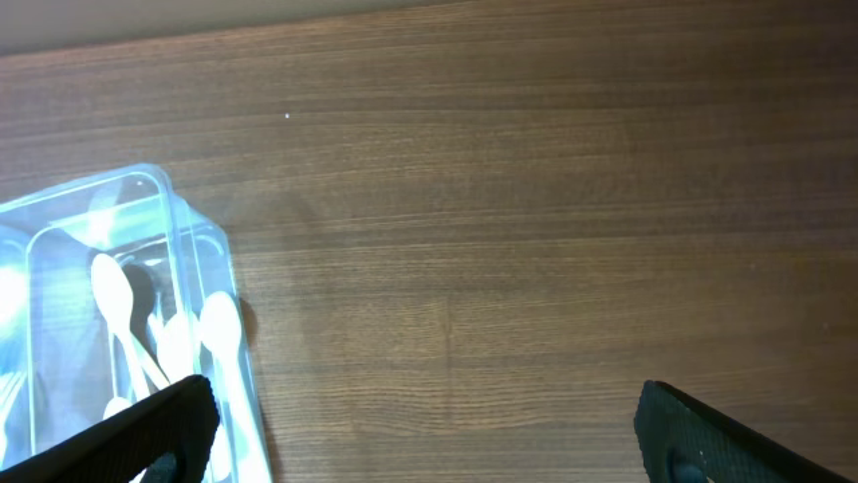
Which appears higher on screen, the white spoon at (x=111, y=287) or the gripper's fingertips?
the white spoon at (x=111, y=287)
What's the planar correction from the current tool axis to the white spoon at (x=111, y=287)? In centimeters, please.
left 25.2; down 10.7
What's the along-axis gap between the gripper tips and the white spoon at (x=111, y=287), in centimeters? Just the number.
22.4
